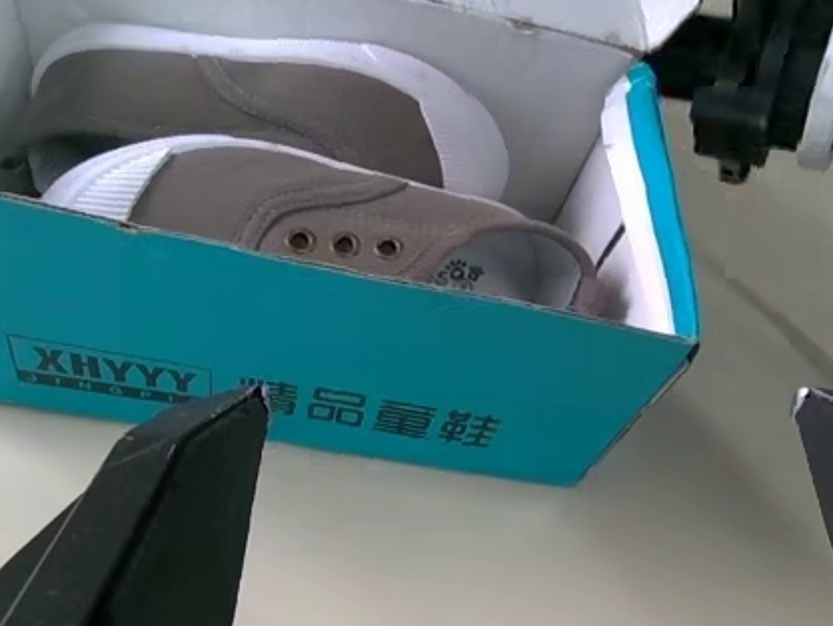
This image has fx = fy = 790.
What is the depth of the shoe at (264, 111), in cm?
23.5
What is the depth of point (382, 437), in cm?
22.3
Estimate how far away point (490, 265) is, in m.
0.230
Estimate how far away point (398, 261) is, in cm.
21.5
